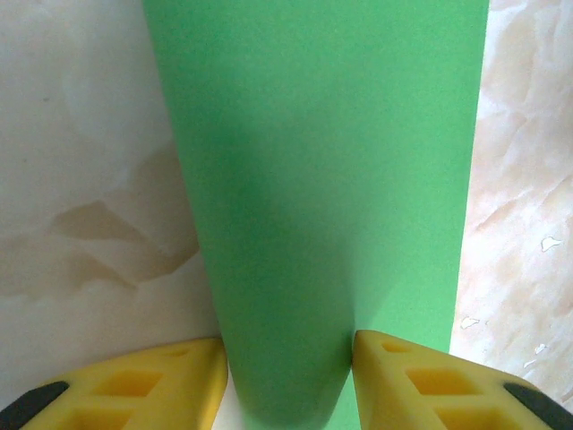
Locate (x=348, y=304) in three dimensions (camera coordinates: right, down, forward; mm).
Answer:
(18, 23, 94)

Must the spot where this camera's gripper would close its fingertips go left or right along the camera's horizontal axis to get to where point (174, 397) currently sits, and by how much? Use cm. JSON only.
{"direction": "left", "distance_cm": 2.0}

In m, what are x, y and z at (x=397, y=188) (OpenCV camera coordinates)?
(0.030, -0.008, 0.092)

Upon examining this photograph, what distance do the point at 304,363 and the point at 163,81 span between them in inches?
2.92

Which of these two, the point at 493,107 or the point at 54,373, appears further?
the point at 493,107

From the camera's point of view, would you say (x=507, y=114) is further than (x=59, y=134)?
Yes

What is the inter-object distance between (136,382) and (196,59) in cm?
6.4

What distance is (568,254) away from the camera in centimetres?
16.5

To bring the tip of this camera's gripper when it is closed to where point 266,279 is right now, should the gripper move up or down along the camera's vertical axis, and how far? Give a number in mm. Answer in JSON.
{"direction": "up", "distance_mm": 20}

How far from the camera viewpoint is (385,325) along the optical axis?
4.25 inches

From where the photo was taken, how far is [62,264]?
0.066 meters

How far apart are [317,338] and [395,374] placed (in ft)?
0.088

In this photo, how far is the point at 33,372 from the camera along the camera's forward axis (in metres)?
0.071

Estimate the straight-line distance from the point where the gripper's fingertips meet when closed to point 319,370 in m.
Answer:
0.012

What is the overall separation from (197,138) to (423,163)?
61 millimetres

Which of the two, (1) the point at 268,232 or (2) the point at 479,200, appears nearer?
(1) the point at 268,232

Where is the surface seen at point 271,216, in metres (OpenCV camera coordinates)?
(-0.002, 0.000, 0.075)

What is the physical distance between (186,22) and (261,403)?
0.092m

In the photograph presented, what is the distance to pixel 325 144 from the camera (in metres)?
0.076

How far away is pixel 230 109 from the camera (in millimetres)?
64

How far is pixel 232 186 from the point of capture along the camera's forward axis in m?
0.070

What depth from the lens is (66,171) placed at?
0.061 m

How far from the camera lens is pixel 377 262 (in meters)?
0.096

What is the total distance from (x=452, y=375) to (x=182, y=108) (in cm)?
7.4

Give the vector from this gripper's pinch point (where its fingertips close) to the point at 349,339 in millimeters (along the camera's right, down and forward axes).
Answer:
(19, 0, 5)
